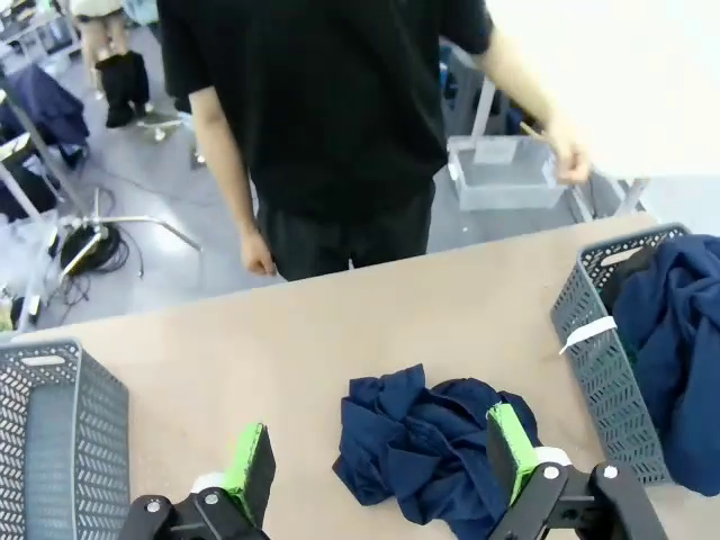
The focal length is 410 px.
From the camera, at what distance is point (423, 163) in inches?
25.09

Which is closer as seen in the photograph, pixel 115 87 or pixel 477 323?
pixel 477 323

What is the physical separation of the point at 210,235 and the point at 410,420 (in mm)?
1465

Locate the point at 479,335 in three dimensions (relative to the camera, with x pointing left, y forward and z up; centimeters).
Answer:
(-15.3, 50.7, -7.8)

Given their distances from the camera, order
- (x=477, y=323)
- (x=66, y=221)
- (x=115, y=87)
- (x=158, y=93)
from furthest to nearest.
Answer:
1. (x=158, y=93)
2. (x=115, y=87)
3. (x=66, y=221)
4. (x=477, y=323)

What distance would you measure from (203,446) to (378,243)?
0.48 m

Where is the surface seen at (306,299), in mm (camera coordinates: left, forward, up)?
(72, 534, -33)

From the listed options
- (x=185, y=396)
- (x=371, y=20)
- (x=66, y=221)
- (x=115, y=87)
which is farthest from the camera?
(x=115, y=87)

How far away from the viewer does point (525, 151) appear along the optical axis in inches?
74.07

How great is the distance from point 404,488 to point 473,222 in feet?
4.86

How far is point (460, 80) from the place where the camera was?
1853 millimetres

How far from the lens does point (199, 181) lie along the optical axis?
5.919ft

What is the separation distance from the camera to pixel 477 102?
6.169 ft

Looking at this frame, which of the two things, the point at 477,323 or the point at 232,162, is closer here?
the point at 477,323

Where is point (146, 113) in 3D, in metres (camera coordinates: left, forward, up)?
(1.313, 2.121, 0.992)

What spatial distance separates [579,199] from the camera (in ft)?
5.84

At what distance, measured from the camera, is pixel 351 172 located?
1.975 feet

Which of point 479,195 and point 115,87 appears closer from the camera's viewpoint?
point 479,195

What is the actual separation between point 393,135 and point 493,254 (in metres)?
0.23

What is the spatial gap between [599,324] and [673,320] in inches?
3.44

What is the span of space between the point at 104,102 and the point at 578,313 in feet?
9.77

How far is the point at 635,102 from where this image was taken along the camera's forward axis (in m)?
0.80

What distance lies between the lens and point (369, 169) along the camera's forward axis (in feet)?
1.98
